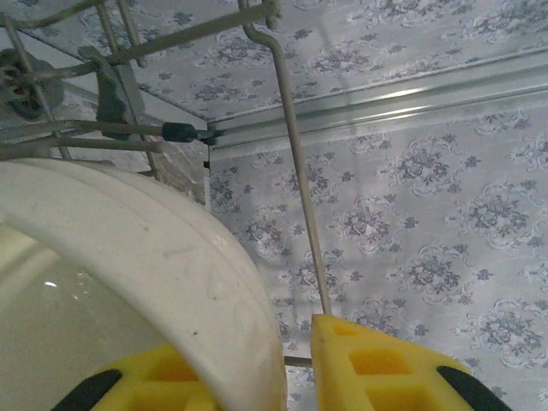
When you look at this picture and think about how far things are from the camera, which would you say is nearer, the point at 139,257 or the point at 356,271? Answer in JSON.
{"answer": "point at 139,257"}
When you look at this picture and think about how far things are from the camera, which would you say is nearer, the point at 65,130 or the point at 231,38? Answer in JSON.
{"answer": "point at 65,130"}
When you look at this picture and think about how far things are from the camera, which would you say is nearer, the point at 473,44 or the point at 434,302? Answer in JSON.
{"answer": "point at 473,44"}
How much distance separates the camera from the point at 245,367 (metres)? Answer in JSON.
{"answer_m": 0.064}
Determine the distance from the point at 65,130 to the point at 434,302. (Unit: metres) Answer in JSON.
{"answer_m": 0.361}
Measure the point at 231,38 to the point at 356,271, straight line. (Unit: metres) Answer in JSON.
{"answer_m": 0.273}
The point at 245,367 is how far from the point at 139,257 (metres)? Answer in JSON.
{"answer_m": 0.029}
